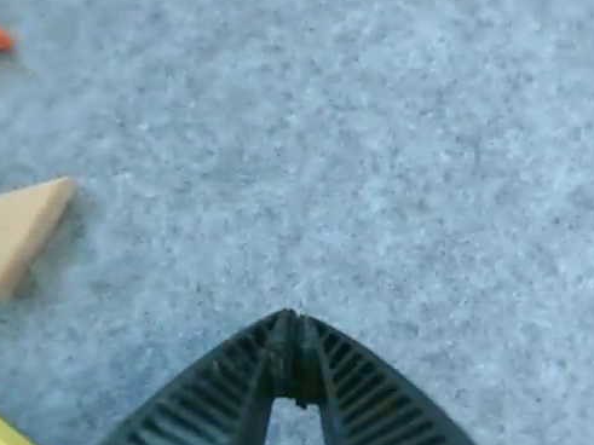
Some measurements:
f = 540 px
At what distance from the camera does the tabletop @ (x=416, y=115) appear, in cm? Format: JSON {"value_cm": 14.6}
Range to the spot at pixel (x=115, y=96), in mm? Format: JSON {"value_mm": 149}
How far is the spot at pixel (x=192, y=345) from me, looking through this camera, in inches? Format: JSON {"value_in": 5.4}
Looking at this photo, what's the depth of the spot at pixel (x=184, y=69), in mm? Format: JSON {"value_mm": 150}
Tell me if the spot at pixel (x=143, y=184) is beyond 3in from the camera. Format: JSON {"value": true}
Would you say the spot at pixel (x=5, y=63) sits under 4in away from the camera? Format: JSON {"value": false}
